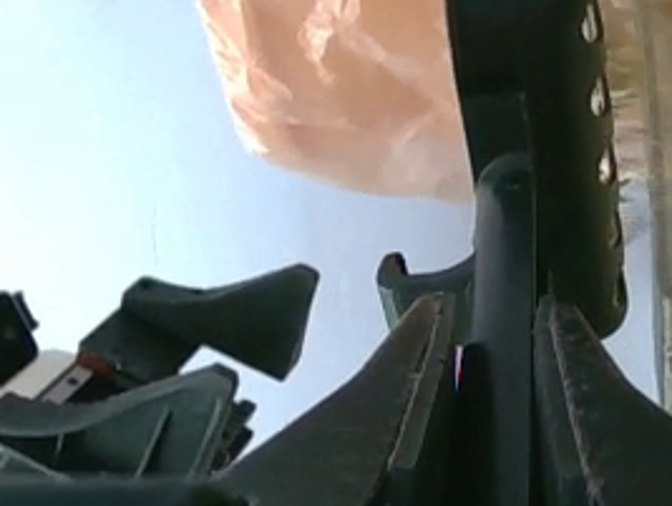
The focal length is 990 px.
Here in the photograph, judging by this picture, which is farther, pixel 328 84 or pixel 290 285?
pixel 290 285

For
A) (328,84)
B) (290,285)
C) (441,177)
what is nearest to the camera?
(328,84)

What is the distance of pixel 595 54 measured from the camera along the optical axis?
7.08 inches

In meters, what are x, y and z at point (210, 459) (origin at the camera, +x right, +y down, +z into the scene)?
(-0.053, 0.090, 0.457)

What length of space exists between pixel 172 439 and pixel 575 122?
1.053ft

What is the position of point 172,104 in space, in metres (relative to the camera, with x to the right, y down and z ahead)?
(-0.128, -0.120, 0.823)

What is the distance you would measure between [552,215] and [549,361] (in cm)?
7.8

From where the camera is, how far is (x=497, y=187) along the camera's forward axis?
0.562 ft

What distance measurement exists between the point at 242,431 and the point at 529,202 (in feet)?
1.305

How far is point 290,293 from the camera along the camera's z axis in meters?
0.529

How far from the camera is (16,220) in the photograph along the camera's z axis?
88.4cm

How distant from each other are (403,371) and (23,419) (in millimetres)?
400

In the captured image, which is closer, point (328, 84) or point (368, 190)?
point (328, 84)

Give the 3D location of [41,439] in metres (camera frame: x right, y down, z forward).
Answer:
(-0.129, 0.082, 0.475)

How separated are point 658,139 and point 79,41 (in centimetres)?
57.7

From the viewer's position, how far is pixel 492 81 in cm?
17.7

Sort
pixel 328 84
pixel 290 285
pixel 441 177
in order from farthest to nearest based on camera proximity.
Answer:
pixel 290 285, pixel 441 177, pixel 328 84

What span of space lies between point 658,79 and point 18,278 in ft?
2.252

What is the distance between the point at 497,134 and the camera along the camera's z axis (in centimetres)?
18.0

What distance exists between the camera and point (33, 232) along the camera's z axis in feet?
2.912

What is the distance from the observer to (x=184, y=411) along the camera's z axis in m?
0.457

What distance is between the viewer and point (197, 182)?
2.784ft
